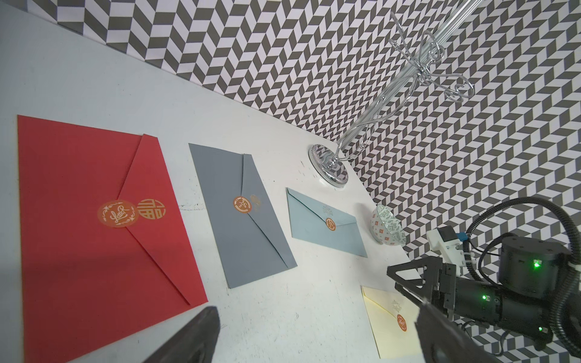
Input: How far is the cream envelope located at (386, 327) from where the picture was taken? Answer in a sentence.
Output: In camera coordinates, the cream envelope located at (386, 327) has a depth of 384mm.
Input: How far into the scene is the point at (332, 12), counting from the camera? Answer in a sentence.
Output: The point at (332, 12) appears at a camera distance of 455mm.
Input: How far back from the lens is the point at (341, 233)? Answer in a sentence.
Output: The picture puts the point at (341, 233) at a depth of 466mm.
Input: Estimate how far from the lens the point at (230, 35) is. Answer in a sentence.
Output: By my estimate, the point at (230, 35) is 399mm from the camera.
